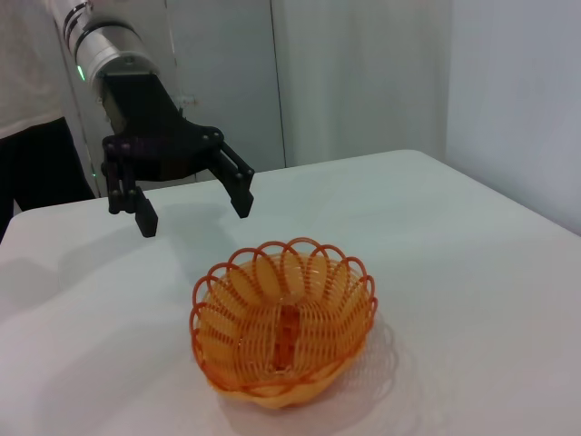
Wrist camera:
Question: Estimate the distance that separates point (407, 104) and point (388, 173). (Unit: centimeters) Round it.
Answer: 29 cm

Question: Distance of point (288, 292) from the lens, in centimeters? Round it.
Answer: 49 cm

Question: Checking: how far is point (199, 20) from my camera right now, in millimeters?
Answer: 1826 mm

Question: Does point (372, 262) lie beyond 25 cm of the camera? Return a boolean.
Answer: true

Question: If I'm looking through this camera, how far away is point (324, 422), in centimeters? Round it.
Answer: 37 cm

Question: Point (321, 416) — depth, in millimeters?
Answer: 379 mm

